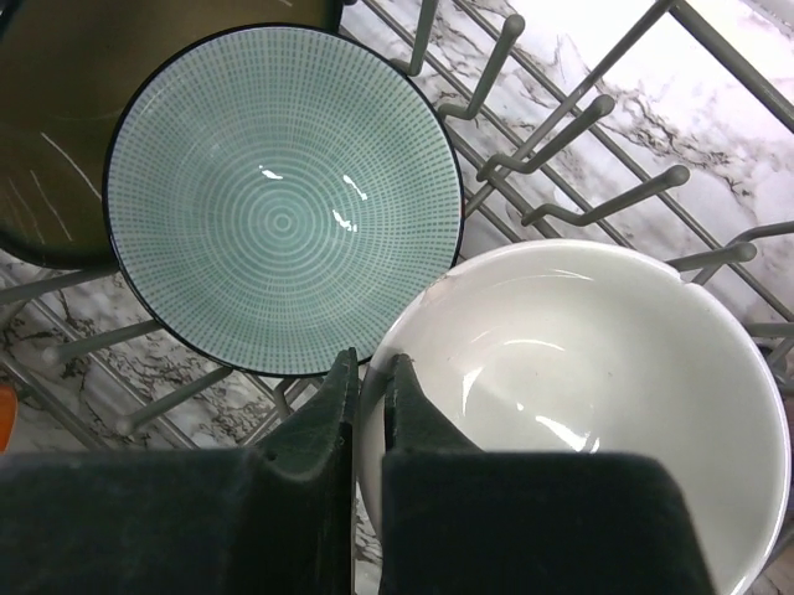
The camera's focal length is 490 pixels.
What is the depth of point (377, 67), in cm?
16.2
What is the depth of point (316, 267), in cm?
19.1
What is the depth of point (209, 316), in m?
0.161
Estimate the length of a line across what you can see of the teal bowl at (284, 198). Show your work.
True span ≈ 11.1 cm
Edges: (164, 325), (393, 68)
Span in pixels = √((393 − 164)² + (325 − 68)²) = 344 px
